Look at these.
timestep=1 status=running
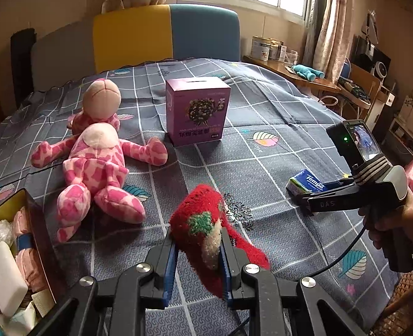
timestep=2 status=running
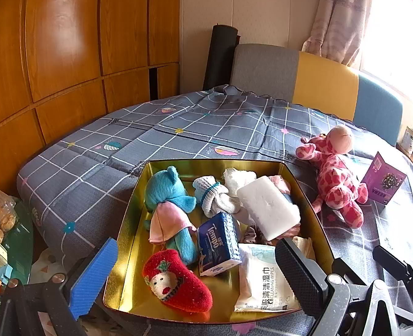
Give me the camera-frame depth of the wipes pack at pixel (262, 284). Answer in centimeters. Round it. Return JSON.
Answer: {"estimate_cm": 19}
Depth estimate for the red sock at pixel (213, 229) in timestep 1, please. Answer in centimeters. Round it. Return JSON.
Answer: {"estimate_cm": 10}
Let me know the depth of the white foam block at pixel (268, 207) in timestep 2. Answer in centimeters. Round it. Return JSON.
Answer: {"estimate_cm": 26}
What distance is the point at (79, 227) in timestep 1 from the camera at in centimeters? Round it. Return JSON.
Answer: {"estimate_cm": 22}
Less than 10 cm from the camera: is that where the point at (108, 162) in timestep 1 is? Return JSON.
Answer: {"estimate": false}
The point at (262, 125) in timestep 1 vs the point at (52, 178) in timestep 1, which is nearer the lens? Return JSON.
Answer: {"estimate": "point at (52, 178) in timestep 1"}
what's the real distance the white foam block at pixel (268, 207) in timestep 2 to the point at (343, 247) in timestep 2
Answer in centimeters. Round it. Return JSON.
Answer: {"estimate_cm": 17}
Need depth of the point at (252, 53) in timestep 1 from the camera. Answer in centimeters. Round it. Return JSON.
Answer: {"estimate_cm": 112}
